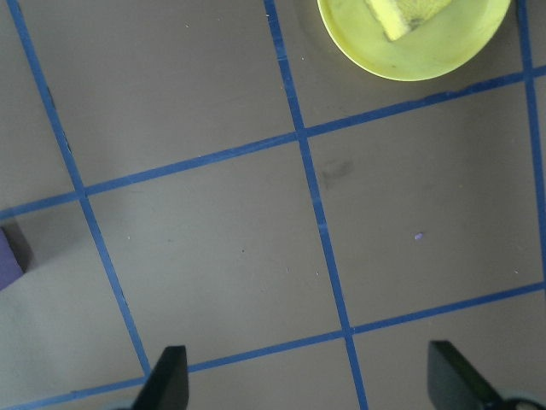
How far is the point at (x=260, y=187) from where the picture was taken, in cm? approx. 43 cm
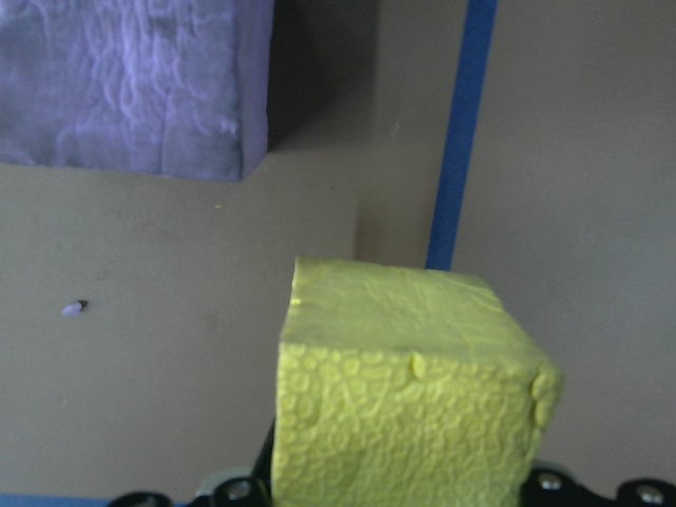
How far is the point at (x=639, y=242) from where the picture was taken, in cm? approx. 19 cm
